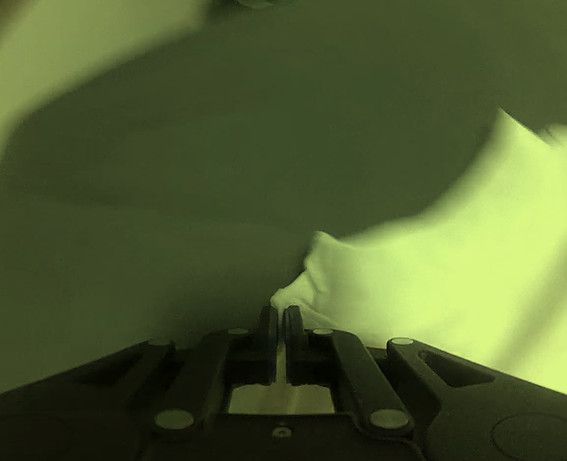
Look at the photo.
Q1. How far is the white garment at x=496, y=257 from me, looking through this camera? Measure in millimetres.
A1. About 161 mm from the camera.

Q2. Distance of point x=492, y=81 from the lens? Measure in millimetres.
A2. I'd estimate 194 mm.

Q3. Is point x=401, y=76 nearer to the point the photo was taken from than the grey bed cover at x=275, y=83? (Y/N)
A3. Y

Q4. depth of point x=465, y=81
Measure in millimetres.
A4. Approximately 201 mm.

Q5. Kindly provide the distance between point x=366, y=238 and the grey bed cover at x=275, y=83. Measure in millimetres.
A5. Somewhere around 140 mm.

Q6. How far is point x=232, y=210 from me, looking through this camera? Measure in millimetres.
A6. That's 229 mm.

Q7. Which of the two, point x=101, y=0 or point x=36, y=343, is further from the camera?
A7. Looks like point x=101, y=0.

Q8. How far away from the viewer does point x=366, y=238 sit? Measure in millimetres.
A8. 188 mm or so.

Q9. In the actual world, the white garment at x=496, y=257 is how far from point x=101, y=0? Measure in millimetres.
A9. roughly 954 mm

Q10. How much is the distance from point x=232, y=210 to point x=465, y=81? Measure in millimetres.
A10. It's about 173 mm.

